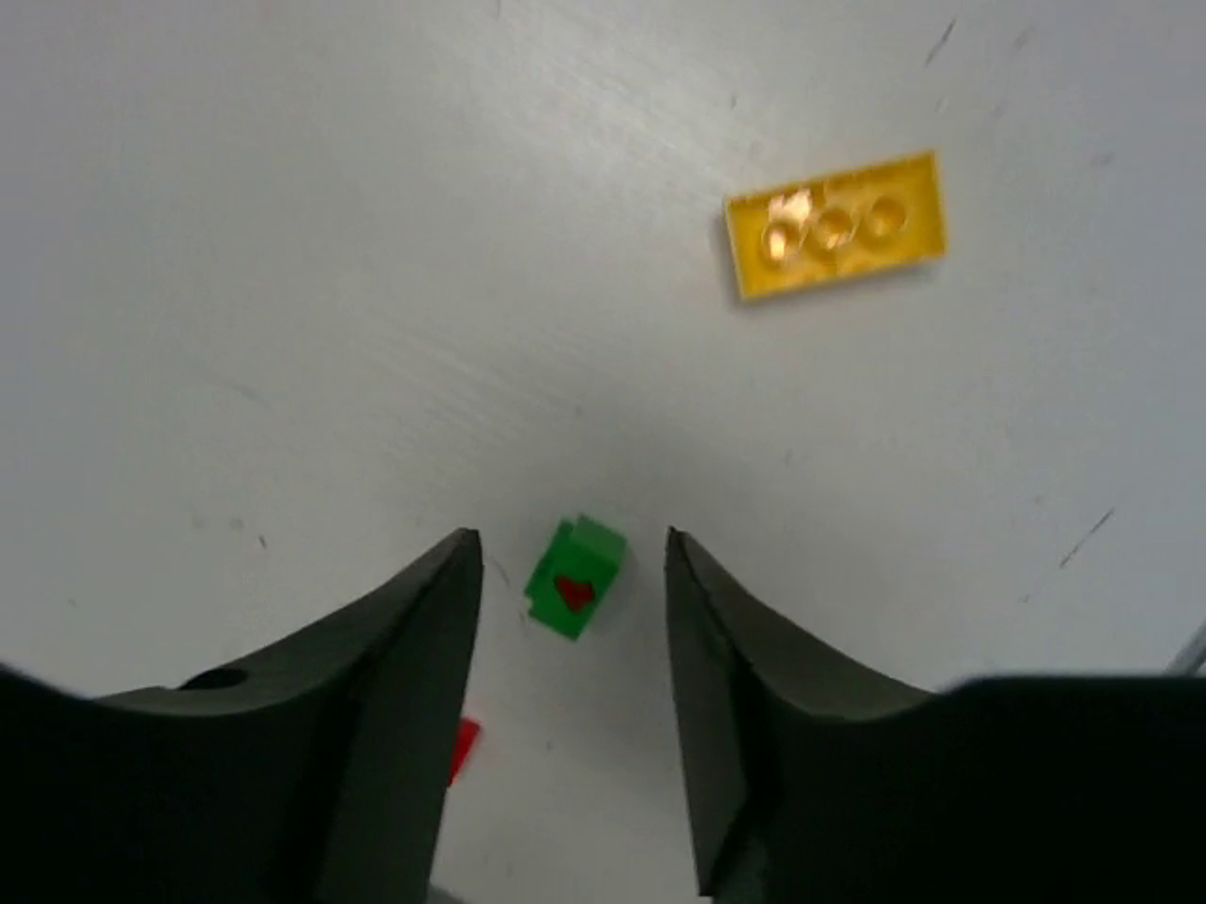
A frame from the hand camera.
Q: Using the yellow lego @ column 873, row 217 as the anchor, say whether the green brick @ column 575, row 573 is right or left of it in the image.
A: left
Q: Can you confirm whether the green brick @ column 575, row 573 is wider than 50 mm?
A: no
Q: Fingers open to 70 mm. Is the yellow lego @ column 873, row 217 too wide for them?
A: no
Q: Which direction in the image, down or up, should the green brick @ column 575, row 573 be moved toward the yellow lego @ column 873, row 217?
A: up
